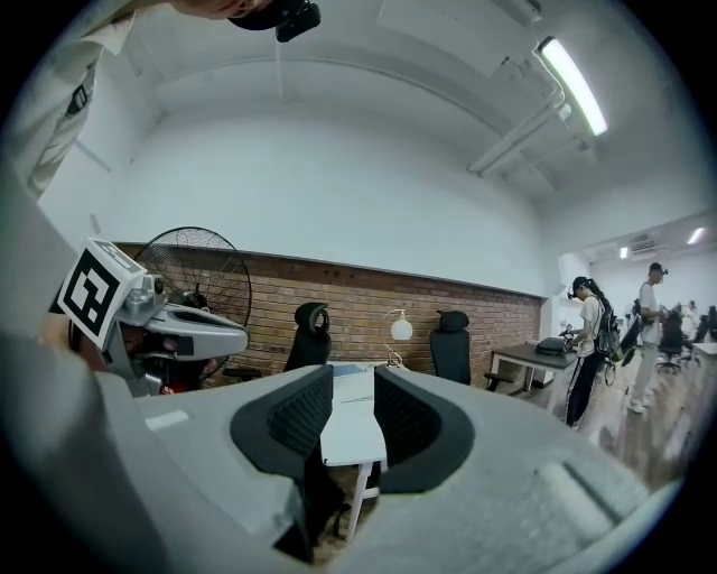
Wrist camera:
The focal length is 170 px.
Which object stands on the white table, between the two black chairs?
A lamp with a rounded, pale shade stands on the white table between the two black chairs.
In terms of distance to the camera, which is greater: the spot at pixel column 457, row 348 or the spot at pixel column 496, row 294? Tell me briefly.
Looks like the spot at pixel column 496, row 294.
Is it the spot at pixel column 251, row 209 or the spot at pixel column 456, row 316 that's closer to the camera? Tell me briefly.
Going with the spot at pixel column 251, row 209.
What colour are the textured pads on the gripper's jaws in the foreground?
The textured pads on the gripper's jaws are black.
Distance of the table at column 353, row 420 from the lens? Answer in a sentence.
It's about 517 mm away.
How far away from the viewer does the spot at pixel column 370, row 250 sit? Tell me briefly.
1160 mm, roughly.
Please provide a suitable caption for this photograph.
A fisheye view past a gripper's jaws shows a spacious room with furniture and several people.
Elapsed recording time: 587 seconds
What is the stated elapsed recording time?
The stated elapsed recording time is 587 seconds.
